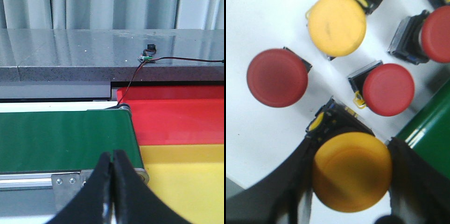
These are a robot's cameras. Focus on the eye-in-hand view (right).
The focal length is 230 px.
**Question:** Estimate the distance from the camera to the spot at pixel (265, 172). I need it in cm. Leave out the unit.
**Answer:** 24.3

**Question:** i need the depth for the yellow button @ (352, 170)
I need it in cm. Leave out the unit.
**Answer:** 10.4

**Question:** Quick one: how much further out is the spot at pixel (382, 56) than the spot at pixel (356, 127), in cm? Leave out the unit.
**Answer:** 8.1

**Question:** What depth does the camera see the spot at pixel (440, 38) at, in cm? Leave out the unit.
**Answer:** 15.3

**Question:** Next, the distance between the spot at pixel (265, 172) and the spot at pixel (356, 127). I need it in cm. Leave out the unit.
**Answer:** 14.0

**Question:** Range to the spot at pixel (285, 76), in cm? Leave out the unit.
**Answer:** 15.1

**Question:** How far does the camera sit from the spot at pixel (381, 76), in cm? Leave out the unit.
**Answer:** 15.8

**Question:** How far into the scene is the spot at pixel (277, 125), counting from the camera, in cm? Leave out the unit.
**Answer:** 23.3

